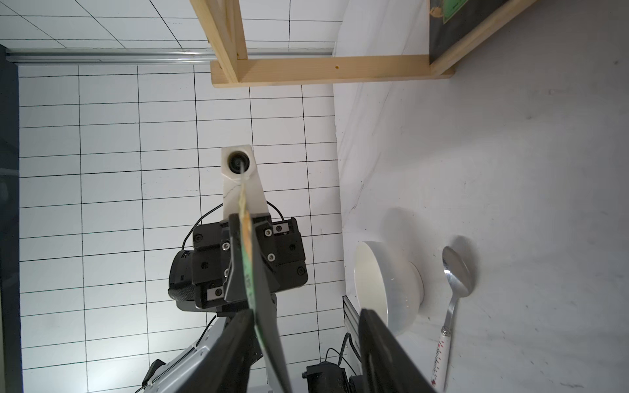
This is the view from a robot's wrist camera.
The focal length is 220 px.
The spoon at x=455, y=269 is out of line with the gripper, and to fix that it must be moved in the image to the left.
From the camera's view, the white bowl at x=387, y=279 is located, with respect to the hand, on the right.
